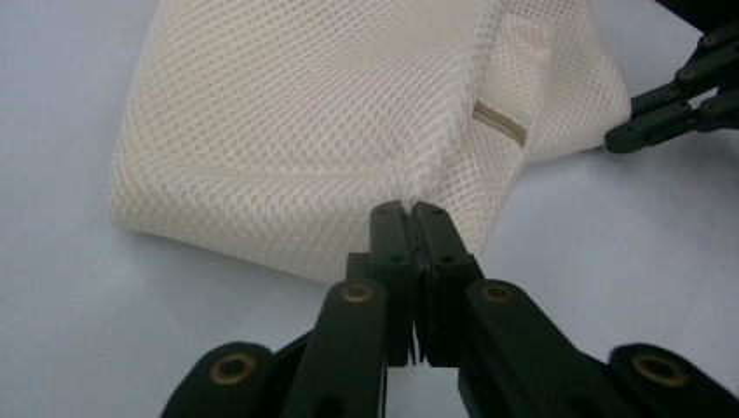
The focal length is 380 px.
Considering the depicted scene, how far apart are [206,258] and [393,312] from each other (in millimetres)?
108

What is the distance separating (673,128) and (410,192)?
0.597 feet

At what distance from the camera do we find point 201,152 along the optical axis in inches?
5.61

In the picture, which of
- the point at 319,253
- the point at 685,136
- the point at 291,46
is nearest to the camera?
the point at 319,253

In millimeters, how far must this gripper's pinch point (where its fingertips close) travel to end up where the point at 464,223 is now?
48

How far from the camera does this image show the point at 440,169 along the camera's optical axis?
0.13 meters

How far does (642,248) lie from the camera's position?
21.9 centimetres

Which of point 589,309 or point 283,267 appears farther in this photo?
point 589,309

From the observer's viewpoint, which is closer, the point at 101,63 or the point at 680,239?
the point at 101,63

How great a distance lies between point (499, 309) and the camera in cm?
6.7

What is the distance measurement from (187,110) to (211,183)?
0.04 m

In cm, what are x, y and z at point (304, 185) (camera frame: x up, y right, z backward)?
(0.8, -2.3, -13.3)

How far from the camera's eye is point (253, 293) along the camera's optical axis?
0.16 m

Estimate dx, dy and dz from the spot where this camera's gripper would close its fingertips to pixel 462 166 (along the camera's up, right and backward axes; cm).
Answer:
(2.5, 2.9, -4.2)

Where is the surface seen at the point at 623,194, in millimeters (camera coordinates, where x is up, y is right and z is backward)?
(9, 158, -234)

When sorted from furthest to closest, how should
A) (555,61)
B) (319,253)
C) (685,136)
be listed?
(685,136), (555,61), (319,253)

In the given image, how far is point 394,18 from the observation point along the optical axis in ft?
0.58

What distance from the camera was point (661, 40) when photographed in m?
0.32

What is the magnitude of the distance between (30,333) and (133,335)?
33mm

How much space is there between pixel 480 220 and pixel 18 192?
7.42 inches

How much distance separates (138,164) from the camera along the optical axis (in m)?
0.13

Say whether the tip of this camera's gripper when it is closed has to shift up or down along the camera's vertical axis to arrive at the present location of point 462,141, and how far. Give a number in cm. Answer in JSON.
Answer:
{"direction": "up", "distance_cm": 3.6}

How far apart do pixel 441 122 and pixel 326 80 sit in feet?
0.19

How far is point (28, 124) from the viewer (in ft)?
0.54

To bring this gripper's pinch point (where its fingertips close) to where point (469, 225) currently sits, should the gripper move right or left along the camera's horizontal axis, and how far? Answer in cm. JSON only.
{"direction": "right", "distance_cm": 3.1}

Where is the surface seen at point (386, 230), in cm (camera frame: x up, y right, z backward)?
(-0.5, 0.4, -9.3)
